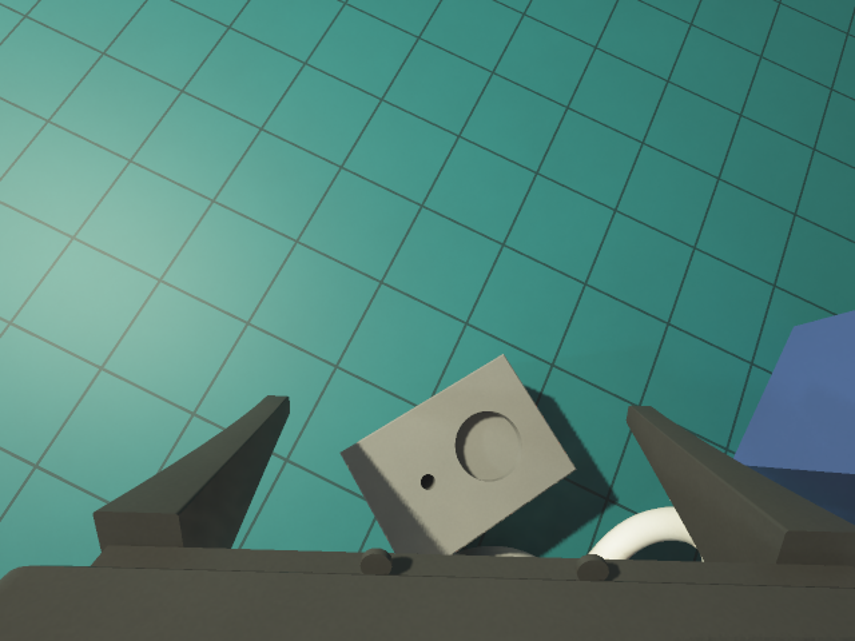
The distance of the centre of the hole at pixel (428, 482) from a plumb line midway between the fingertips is 24 mm.
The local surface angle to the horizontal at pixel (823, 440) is 90 degrees.
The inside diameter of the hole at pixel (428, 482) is 5 mm.
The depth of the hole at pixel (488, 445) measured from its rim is 5 mm.
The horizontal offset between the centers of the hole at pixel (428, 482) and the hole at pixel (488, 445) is 24 mm.
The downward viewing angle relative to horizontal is 75 degrees.
